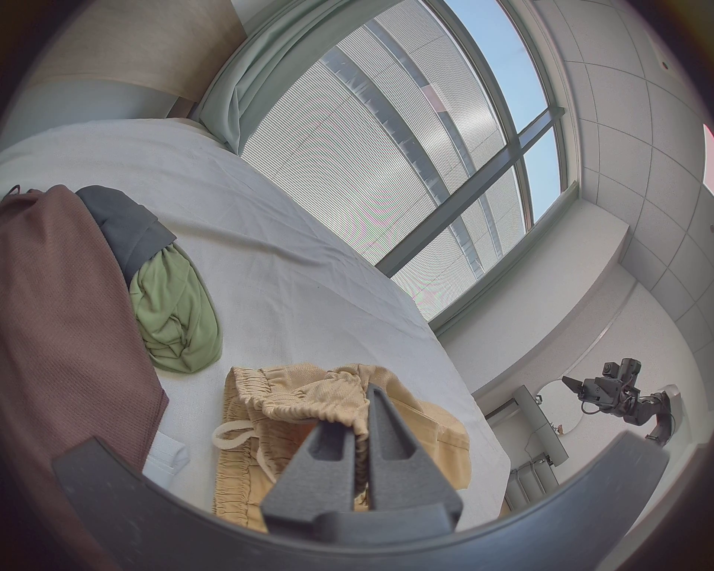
Is distance camera to the spot at (336, 228) smaller than 97 centimeters? Answer yes or no.
Answer: no
Along the optical axis, what's the offset from the spot at (489, 210) to the spot at (491, 280) (centimeters)? Digits only.
Answer: 36
Which sits in front relative to the camera, the spot at (395, 339) or the spot at (514, 180)?
Answer: spot at (395, 339)
Estimate the real-world distance between the spot at (336, 228) and the spot at (514, 180). (in centimeters) Digits only.
Answer: 172
